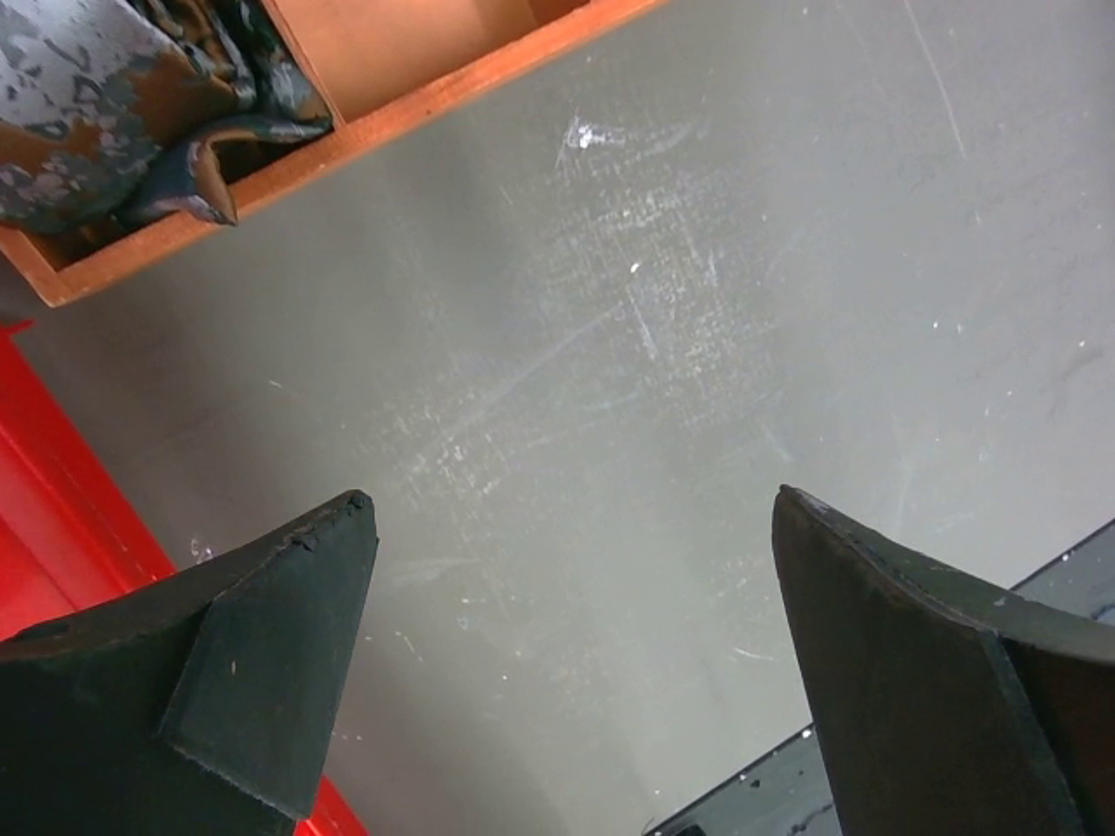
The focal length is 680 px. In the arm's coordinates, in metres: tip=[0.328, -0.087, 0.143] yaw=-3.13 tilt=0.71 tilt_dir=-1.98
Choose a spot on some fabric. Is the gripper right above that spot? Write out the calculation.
Fabric: pixel (122, 91)
Where the gripper would land: (467, 396)
Error right in the image ~ -0.087 m
Error up in the image ~ 0.090 m
Image right, in the arm's axes = (cos(yaw), sin(yaw)) = (cos(-3.13), sin(-3.13)) = (-1.000, -0.012)
Image up, in the arm's axes = (-sin(yaw), cos(yaw)) = (0.012, -1.000)
Move = error right * image right + error up * image up = -0.087 * (-1.000, -0.012) + 0.090 * (0.012, -1.000) = (0.088, -0.089) m
New position = tip + move = (0.328, -0.087) + (0.088, -0.089) = (0.416, -0.176) m
Length of the move = sqrt(0.088**2 + (-0.089)**2) = 0.125 m
Lined up (within 0.02 m)? 0.125 >= 0.02, so no
